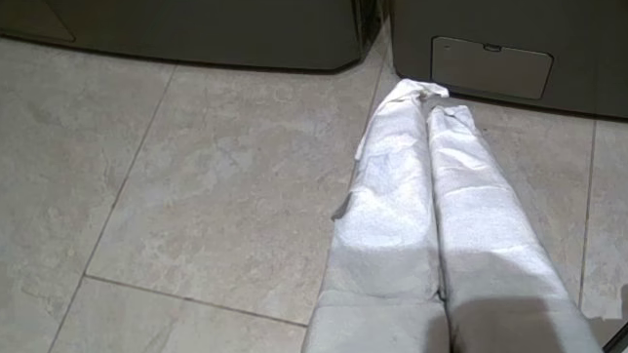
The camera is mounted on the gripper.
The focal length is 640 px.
**Question:** For this image, determine the depth of the surface at (41, 58).
**Answer:** That's 134.8 cm.

**Question:** Estimate the camera's range to the surface at (249, 318).
**Answer:** Roughly 99.0 cm.

**Question:** Let me know whether the surface at (270, 255) is farther from the camera than 200 cm.
**Answer:** No.

**Question:** Does the camera see the surface at (46, 45) from a shorter distance than the surface at (461, 26)?
**Answer:** No.

**Question:** What's the depth to the surface at (612, 56)?
**Answer:** 85.4 cm.

**Question:** please estimate depth for the surface at (624, 133)
**Answer:** 100.0 cm from the camera.

